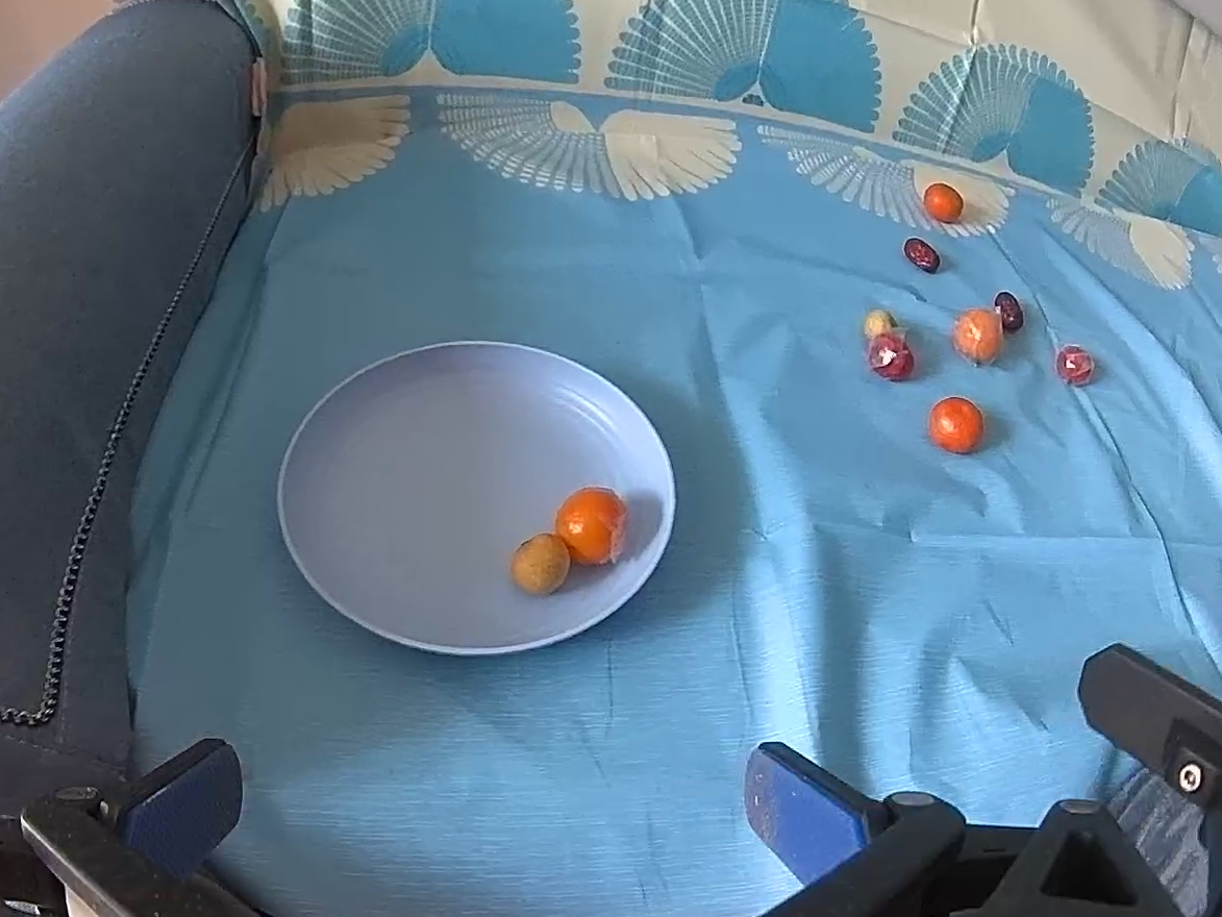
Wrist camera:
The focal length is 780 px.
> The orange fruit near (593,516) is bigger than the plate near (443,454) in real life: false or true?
false
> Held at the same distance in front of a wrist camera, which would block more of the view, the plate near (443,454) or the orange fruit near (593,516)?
the plate
